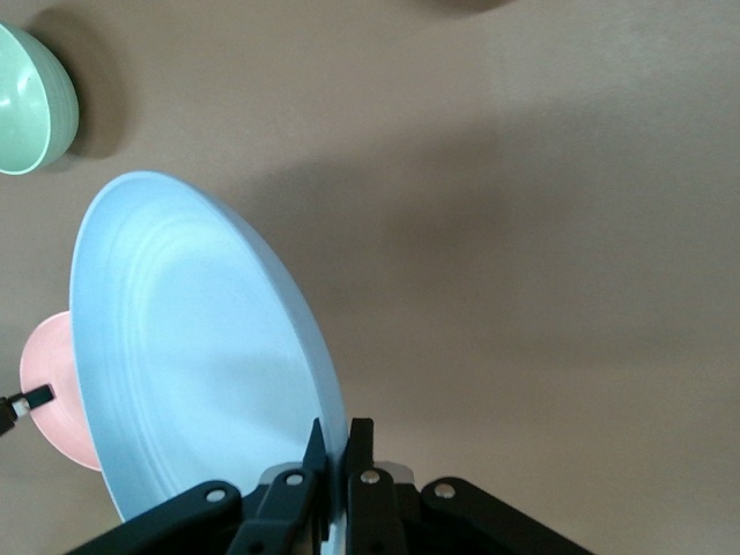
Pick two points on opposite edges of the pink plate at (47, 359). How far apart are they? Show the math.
Real span ≈ 15.9 cm
Edge pixels: (40, 323), (66, 456)
Apparent span = √((66 − 40)² + (456 − 323)²) = 136 px
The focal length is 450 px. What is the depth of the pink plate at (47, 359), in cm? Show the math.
Depth = focal length × real span ÷ apparent span = 450 × 15.9 ÷ 136 = 52.6 cm
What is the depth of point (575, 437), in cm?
39.5
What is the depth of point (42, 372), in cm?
50.7
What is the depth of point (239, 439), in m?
0.211
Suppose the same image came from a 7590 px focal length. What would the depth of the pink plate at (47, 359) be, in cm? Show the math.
Depth = focal length × real span ÷ apparent span = 7590 × 15.9 ÷ 136 = 887.4 cm
